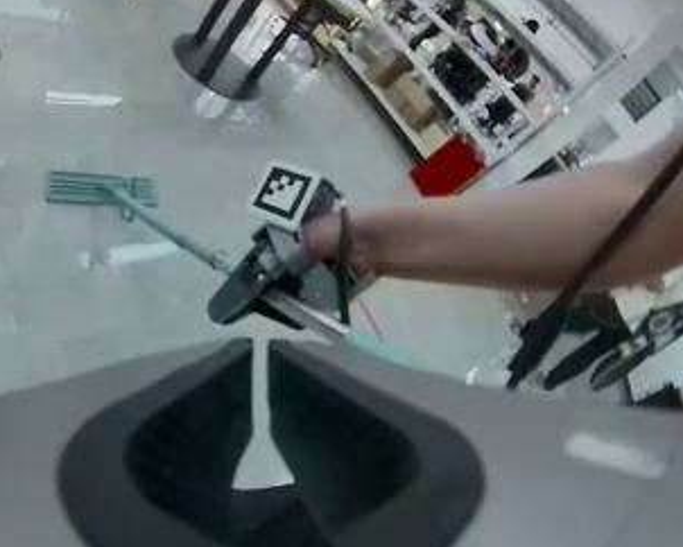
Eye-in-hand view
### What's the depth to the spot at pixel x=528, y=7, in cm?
About 308.1 centimetres.

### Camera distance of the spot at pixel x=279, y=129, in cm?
It's 156.0 centimetres away.

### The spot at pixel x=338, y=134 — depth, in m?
It's roughly 1.989 metres from the lens.

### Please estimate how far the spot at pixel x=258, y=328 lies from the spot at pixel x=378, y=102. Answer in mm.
The distance is about 2613 millimetres.

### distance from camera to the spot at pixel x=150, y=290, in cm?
That's 80.5 centimetres.

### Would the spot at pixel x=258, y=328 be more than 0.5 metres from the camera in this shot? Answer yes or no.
Yes.

